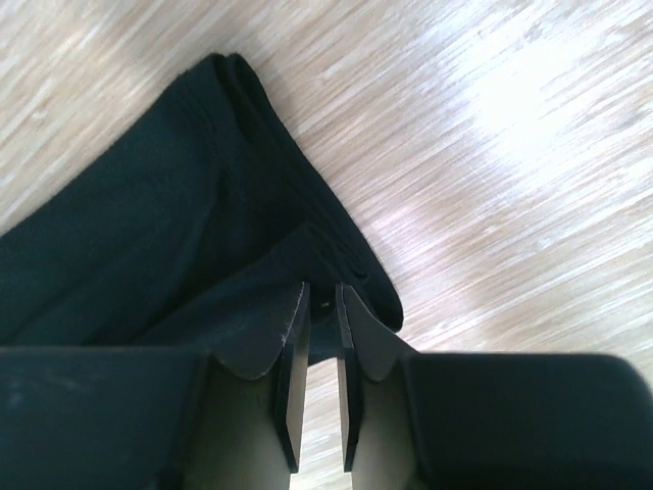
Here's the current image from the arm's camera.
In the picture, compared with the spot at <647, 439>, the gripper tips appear higher.
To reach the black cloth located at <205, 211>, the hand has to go left.
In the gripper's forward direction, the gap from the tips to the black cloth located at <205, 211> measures 0.05 m.
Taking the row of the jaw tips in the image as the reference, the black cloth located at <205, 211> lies above it.
